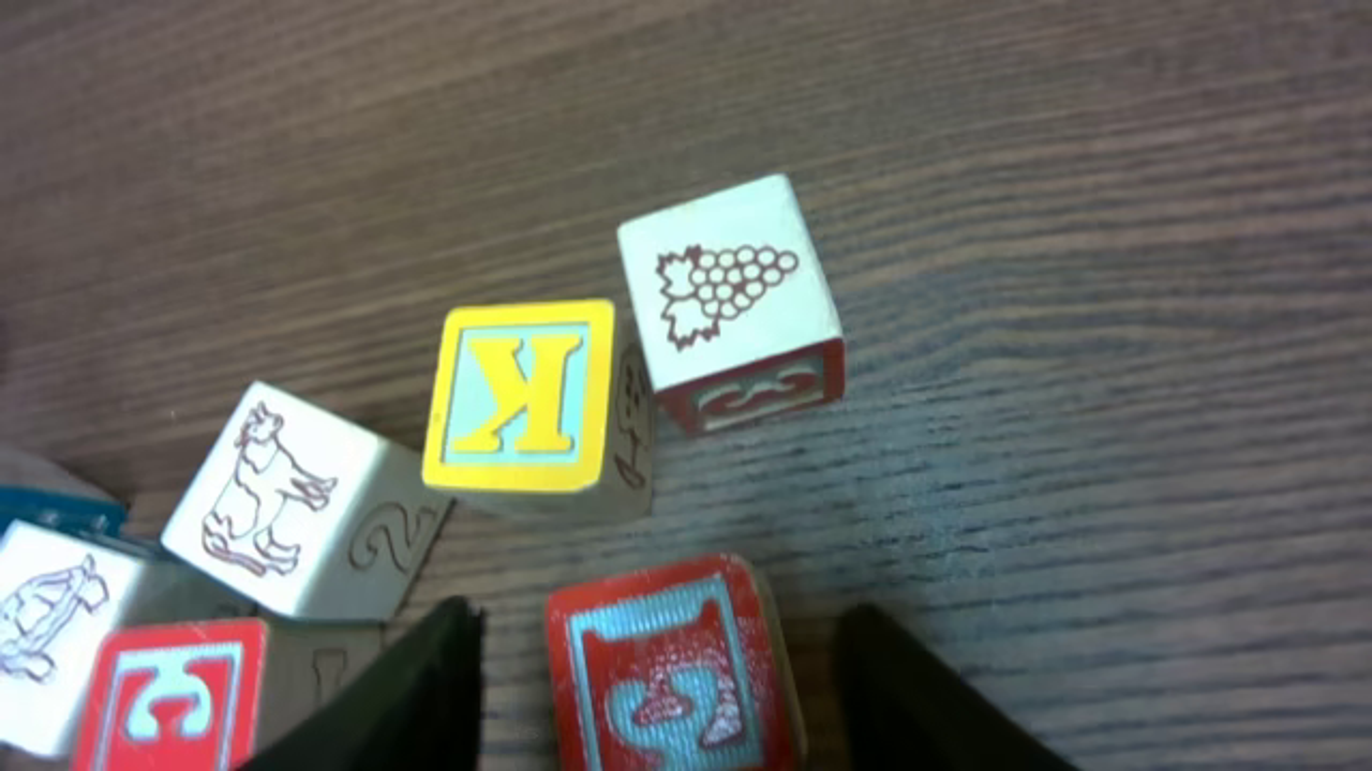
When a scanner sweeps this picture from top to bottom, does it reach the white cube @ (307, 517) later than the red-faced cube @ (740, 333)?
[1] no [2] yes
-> 2
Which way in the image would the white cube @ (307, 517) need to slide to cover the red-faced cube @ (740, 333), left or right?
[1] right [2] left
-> 1
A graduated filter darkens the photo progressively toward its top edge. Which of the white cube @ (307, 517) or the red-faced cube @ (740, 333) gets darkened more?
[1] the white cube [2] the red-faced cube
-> 2
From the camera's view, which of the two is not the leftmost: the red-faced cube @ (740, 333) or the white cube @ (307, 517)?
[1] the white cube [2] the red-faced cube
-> 2
